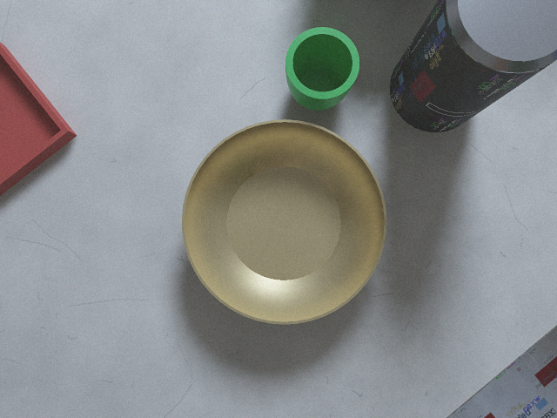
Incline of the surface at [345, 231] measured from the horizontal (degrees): 36°
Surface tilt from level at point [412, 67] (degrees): 90°
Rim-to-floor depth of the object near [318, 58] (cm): 4.4 centimeters
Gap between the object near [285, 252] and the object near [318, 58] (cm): 1.3 centimeters
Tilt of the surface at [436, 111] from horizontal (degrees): 90°
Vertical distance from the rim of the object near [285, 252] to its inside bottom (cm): 3.3 centimeters
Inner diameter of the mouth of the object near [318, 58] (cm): 3.9 centimeters
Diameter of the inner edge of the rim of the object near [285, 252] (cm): 13.1 centimeters
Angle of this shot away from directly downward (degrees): 5°
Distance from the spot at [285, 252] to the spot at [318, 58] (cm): 14.1 centimeters
